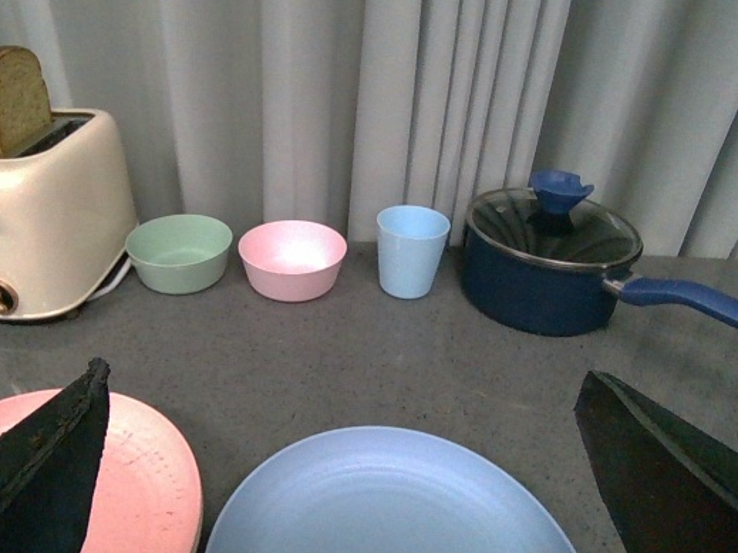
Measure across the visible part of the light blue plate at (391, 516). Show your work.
True size: about 20.9 cm
Edge pixels: (222, 510), (545, 510)
Size in the image = 545 - 222 = 323 px
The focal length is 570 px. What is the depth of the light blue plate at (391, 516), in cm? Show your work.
Depth = focal length * true size / size in the image = 570 * 20.9 / 323 = 36.9 cm
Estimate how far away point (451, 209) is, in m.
0.700
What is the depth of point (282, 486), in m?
0.390
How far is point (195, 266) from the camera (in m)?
0.598
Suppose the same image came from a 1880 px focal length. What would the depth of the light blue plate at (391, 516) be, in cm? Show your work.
Depth = focal length * true size / size in the image = 1880 * 20.9 / 323 = 121.6 cm
